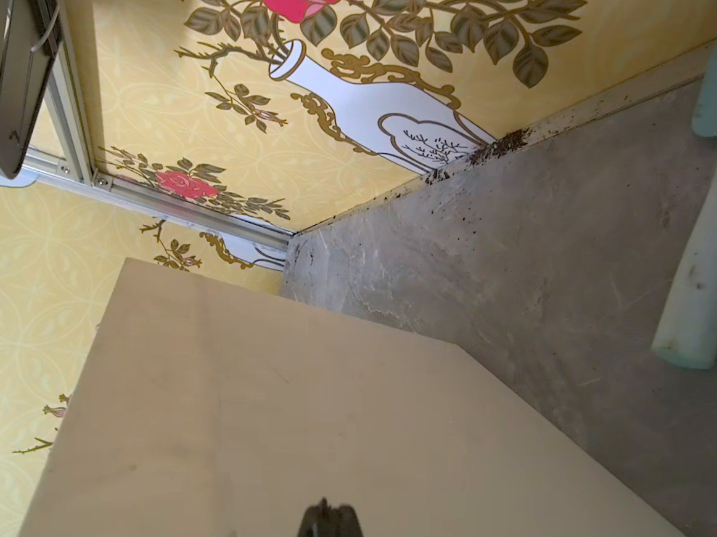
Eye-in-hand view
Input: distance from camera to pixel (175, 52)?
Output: Close to 41.0 cm.
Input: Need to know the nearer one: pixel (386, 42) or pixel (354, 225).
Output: I'd say pixel (386, 42).
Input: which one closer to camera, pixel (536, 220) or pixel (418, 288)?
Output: Pixel (536, 220) is the nearer one.
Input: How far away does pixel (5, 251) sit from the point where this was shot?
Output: It's about 69.6 cm away.
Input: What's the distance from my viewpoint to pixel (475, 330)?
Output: About 37.8 cm from the camera.
